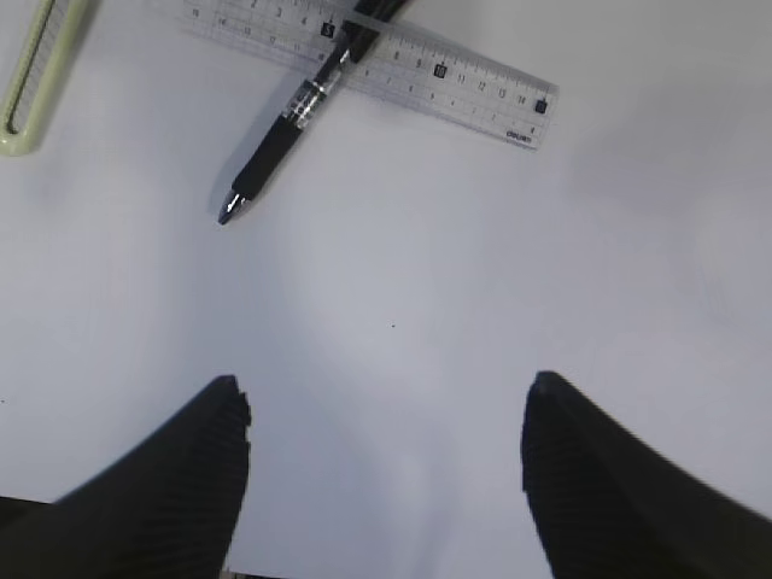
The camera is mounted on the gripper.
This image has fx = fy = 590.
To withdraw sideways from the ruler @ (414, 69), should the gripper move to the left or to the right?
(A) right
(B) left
B
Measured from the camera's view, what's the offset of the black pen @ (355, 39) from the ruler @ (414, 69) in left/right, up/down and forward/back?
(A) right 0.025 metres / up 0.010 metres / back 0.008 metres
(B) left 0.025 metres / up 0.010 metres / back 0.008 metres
B
